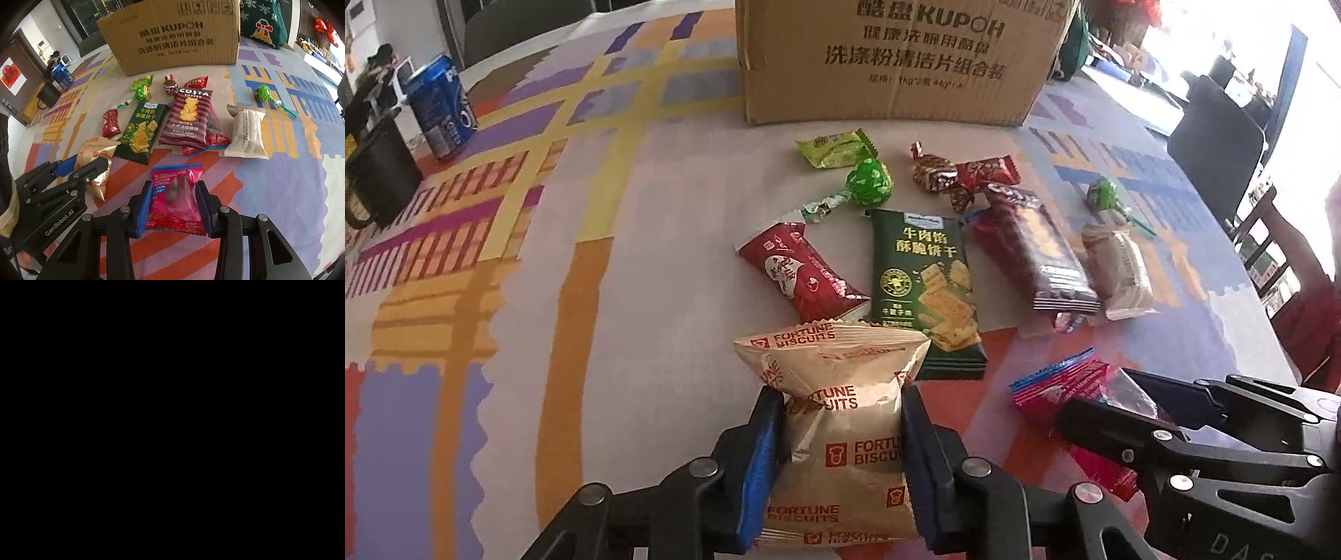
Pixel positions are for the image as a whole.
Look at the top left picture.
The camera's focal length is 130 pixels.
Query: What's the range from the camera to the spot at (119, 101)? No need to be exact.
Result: About 0.22 m.
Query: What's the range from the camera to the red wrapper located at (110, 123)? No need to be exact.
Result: About 0.17 m.
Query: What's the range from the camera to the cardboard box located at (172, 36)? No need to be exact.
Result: About 0.16 m.
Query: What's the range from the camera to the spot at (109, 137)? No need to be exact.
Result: About 0.17 m.
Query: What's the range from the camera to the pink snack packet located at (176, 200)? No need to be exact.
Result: About 0.11 m.
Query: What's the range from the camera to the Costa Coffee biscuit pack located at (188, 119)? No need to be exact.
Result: About 0.14 m.
